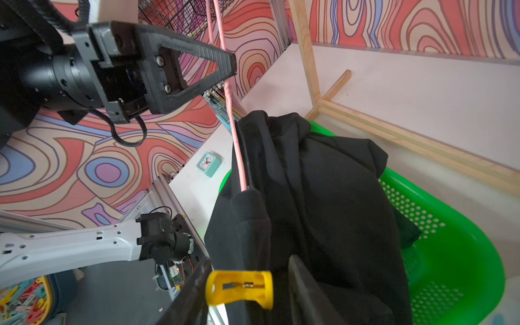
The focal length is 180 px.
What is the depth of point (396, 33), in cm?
50.4
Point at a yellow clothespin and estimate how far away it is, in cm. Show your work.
Location: (237, 279)
Edge pixels: (205, 289), (273, 290)
Span in pixels = sqrt((273 - 205)**2 + (290 - 289)**2) = 68 px
Real span ~ 2.8 cm
Distance = focal length * real span / span in pixels = 180 * 2.8 / 68 = 7.4 cm
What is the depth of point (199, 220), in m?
0.519
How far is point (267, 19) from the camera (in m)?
0.694
